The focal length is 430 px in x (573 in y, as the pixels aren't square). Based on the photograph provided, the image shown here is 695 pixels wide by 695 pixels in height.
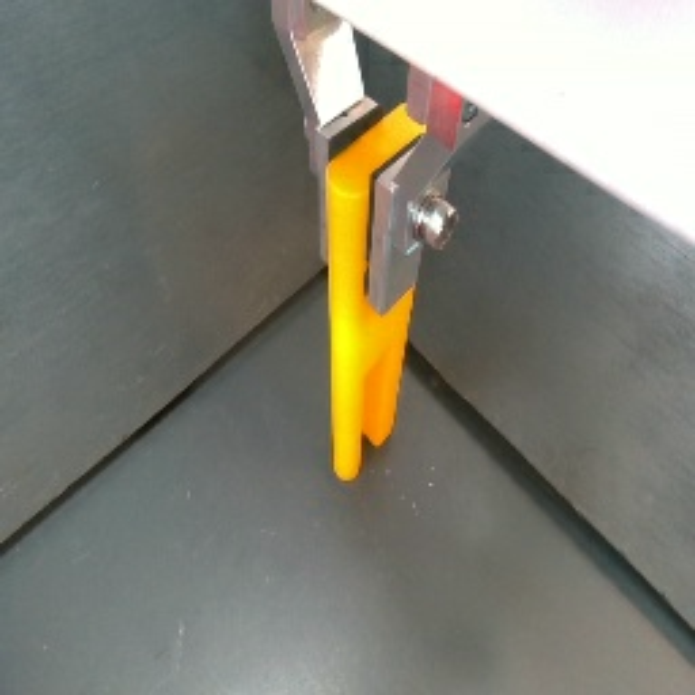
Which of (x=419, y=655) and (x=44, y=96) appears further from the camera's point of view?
(x=44, y=96)

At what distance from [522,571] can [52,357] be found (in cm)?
26.0

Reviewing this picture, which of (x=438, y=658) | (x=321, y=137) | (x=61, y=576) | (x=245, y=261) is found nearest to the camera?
(x=321, y=137)

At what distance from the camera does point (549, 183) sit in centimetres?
22.5

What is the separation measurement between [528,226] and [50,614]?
0.954 ft

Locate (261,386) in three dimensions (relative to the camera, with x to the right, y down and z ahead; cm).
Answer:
(-4.9, 1.7, 26.9)

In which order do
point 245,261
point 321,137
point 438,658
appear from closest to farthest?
point 321,137
point 438,658
point 245,261

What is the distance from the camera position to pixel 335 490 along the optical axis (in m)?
0.236

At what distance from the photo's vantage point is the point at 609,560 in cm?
21.2

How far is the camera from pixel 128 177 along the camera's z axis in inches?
9.51

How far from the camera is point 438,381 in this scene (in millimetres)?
265

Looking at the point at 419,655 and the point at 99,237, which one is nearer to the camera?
the point at 419,655

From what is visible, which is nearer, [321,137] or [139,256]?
[321,137]

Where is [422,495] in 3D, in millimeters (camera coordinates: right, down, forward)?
(45, 59, 232)

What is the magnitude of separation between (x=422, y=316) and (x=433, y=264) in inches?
0.96

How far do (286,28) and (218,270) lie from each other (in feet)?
0.550

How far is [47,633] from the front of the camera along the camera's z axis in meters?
0.207

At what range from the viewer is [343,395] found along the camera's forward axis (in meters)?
0.191

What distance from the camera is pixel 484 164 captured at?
0.245 m

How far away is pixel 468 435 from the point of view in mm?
247

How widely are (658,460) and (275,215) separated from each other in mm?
235

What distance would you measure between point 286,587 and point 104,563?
98 millimetres

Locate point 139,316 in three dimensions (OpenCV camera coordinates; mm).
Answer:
(-116, -15, 247)
